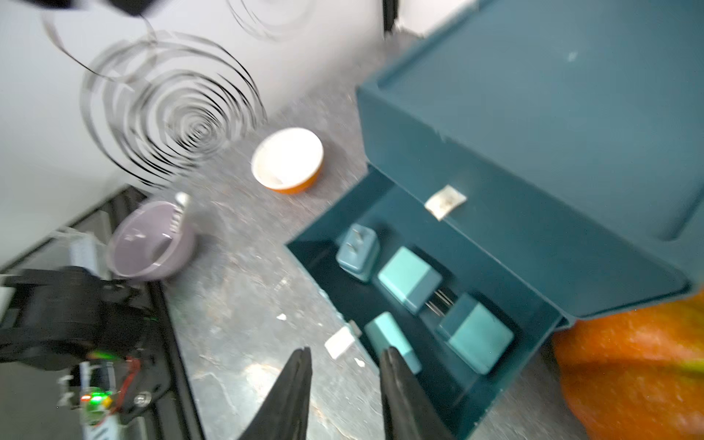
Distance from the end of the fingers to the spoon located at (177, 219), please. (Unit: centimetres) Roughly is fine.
About 32 centimeters.
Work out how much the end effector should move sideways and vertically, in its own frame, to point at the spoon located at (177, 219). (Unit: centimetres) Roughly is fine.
Left 22 centimeters and down 6 centimeters.
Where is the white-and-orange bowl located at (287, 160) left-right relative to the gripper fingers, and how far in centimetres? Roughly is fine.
Left 11 centimeters.
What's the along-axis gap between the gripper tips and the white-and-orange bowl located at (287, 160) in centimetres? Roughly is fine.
About 38 centimeters.
